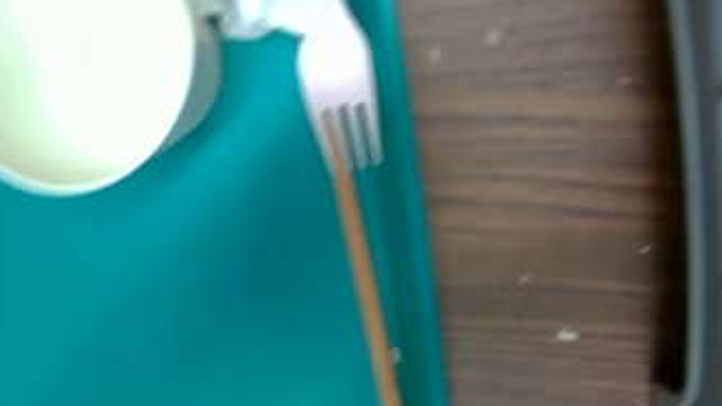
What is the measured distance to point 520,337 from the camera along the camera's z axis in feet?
0.921

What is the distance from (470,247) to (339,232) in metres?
0.049

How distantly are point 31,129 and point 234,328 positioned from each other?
0.395 ft

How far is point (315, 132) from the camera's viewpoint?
10.57 inches

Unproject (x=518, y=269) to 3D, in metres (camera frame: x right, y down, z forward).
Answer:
(0.056, 0.024, 0.277)

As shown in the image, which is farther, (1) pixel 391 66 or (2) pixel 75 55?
(1) pixel 391 66

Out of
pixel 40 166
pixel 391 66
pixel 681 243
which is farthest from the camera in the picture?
pixel 681 243

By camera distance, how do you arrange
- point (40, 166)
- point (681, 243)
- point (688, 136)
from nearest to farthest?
point (40, 166)
point (688, 136)
point (681, 243)

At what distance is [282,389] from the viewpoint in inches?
11.13

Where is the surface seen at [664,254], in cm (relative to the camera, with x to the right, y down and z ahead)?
(10.5, 1.8, 27.5)

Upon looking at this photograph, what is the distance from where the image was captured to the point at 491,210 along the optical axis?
27.4 cm

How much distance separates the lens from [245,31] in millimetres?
258

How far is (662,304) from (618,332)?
18mm

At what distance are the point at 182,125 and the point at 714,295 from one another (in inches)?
6.44

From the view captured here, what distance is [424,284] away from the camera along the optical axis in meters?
0.261

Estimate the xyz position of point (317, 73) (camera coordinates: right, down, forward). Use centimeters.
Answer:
(-1.6, -4.6, 25.3)

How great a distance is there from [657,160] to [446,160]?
71mm

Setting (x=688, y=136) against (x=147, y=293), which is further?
(x=147, y=293)

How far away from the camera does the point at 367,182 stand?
0.887 feet

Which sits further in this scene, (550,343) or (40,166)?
(550,343)

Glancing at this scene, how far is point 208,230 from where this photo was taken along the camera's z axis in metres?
0.275

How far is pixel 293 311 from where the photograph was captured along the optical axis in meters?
0.278

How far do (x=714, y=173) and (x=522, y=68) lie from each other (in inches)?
2.91
